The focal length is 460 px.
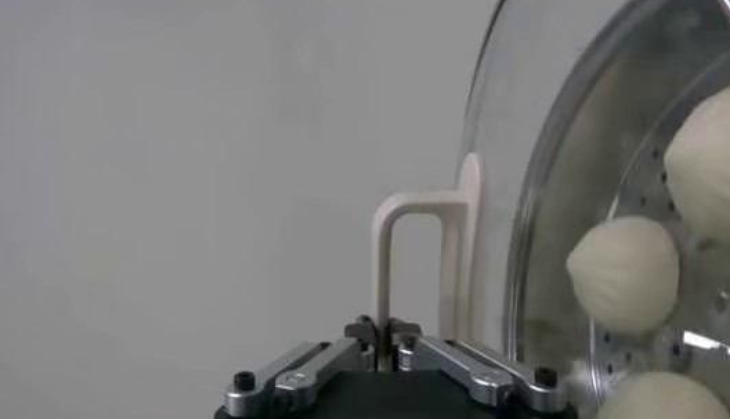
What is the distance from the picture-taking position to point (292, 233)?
546 millimetres

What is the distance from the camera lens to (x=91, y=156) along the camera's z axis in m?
0.537

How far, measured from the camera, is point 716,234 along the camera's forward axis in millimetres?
220

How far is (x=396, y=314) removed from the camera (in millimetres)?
557

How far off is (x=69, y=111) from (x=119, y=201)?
12.0 cm

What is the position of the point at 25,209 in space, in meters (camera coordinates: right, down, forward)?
(-0.415, 0.000, 0.542)

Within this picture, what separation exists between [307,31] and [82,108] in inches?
11.14

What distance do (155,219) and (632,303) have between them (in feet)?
1.632

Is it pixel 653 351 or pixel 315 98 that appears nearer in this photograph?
pixel 653 351

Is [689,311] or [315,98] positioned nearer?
[689,311]

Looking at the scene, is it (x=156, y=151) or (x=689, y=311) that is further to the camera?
(x=156, y=151)

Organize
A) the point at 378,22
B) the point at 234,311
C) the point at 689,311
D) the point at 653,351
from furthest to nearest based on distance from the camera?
the point at 234,311 → the point at 378,22 → the point at 653,351 → the point at 689,311

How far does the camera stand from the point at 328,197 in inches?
21.27

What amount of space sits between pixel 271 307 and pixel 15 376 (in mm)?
341

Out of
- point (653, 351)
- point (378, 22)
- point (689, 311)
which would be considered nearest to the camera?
point (689, 311)

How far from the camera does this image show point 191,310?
1.821 ft

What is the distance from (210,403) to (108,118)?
37.2 cm

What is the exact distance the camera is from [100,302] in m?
0.553

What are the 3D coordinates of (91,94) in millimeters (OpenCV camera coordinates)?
(-323, -135, 530)

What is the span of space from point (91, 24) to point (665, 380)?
63.6 centimetres

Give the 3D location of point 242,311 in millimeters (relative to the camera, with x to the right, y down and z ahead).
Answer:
(-152, 127, 556)

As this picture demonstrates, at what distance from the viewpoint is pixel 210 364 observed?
1.850ft

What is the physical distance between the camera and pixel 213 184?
53.9cm
